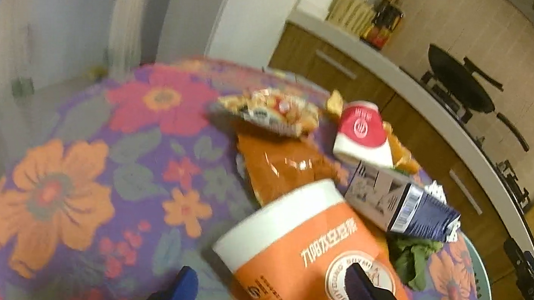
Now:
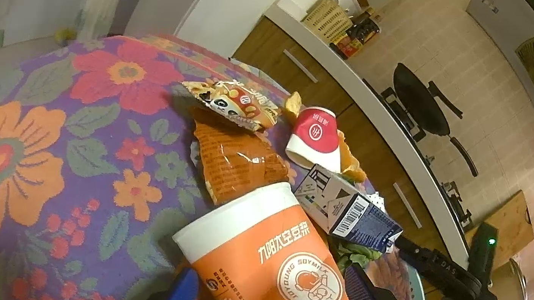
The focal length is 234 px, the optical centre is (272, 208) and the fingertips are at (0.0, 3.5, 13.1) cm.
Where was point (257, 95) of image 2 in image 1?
[296, 99]
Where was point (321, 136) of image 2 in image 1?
[367, 131]
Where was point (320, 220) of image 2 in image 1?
[375, 217]
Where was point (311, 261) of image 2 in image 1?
[361, 260]
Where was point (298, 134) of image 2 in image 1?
[344, 133]
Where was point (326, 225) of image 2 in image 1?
[383, 222]
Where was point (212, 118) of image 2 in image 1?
[254, 129]
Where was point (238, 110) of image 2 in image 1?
[278, 117]
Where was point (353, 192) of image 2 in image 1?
[404, 182]
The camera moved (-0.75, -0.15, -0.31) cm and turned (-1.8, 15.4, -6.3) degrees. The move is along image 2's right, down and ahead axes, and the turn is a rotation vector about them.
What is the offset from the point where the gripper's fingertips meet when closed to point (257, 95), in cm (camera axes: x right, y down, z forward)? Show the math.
Match in image 1: (296, 99)
Lens distortion: too large to triangulate
Depth by eye ≈ 22.8 cm
Right of the camera ≈ -1.6 cm
Down from the camera ≈ -12.1 cm
From the fingertips = (right, down, depth) - fingertips = (-1.6, -12.1, 22.8) - (0.0, 3.5, 13.1) = (-1.6, -15.6, 9.7) cm
Between the fingers? no
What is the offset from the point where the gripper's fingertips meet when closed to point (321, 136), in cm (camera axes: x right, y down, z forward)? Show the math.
Match in image 1: (367, 131)
Lens distortion: too large to triangulate
Depth by eye ≈ 27.6 cm
Right of the camera ≈ 6.0 cm
Down from the camera ≈ -8.9 cm
From the fingertips = (right, down, depth) - fingertips = (6.0, -8.9, 27.6) - (0.0, 3.5, 13.1) = (6.0, -12.4, 14.5) cm
Between the fingers? no
